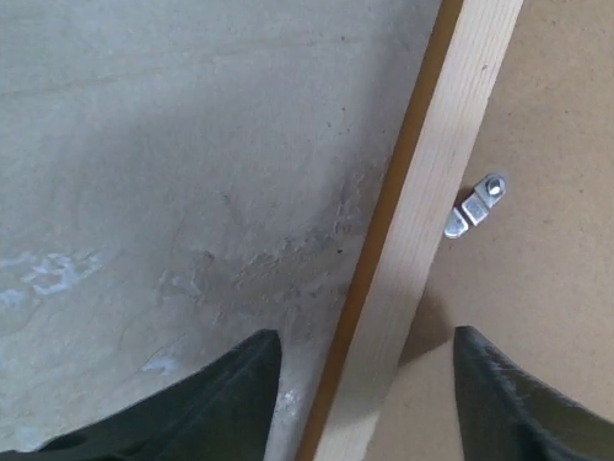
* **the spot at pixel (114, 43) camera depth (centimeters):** 14
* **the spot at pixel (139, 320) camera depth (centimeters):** 16
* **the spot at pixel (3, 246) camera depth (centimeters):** 15
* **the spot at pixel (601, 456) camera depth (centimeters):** 6
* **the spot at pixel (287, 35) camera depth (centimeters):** 14
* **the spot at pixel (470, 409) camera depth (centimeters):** 11
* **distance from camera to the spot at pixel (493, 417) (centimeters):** 9
